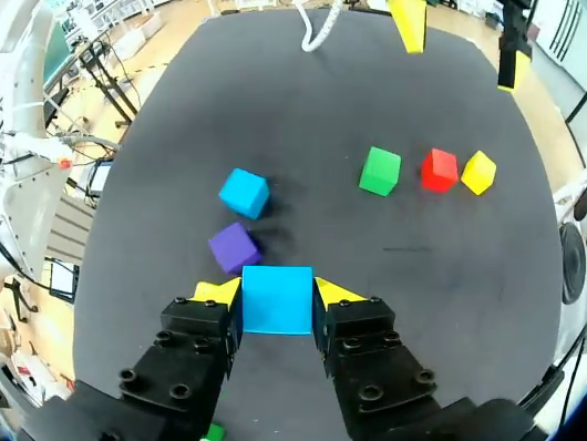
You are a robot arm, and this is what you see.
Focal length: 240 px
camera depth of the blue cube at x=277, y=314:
9.5 cm
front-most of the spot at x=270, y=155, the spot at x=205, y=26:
The spot at x=270, y=155
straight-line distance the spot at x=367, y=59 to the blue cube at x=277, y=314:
36.0 cm
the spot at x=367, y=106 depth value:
25.1 cm
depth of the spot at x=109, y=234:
21.6 cm
